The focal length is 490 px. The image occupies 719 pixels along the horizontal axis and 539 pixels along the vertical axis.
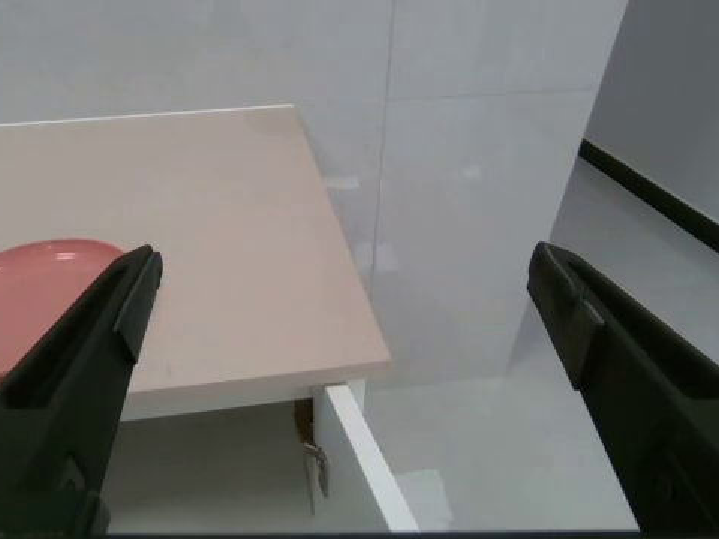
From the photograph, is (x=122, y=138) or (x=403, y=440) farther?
(x=403, y=440)

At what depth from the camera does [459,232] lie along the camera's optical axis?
3.638ft

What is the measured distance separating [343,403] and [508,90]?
0.757 meters

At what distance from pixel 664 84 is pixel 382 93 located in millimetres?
1341

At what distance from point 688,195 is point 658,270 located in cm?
33.8

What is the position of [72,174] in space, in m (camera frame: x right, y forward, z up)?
(-0.366, 0.582, 0.121)

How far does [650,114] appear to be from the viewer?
71.28 inches

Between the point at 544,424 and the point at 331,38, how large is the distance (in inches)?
38.37

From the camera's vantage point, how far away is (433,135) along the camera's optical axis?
0.942 meters

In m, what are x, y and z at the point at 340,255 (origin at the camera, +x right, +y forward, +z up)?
(-0.020, 0.465, 0.013)

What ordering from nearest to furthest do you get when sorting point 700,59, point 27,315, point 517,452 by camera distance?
1. point 27,315
2. point 517,452
3. point 700,59

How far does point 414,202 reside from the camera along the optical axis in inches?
40.63

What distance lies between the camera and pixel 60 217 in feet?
1.658

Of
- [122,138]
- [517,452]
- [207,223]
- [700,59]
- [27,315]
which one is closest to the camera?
[27,315]

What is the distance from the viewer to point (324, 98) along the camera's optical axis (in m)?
0.847

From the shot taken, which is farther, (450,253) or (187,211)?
(450,253)

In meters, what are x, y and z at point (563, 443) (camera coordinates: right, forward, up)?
(0.464, 1.161, -0.401)

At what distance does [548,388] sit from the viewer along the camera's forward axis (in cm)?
126.6

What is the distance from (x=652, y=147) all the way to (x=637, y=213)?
0.245m

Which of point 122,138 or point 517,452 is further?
point 517,452

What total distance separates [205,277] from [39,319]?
143mm

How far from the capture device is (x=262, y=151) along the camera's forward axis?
639 millimetres

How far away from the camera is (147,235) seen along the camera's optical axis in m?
0.483
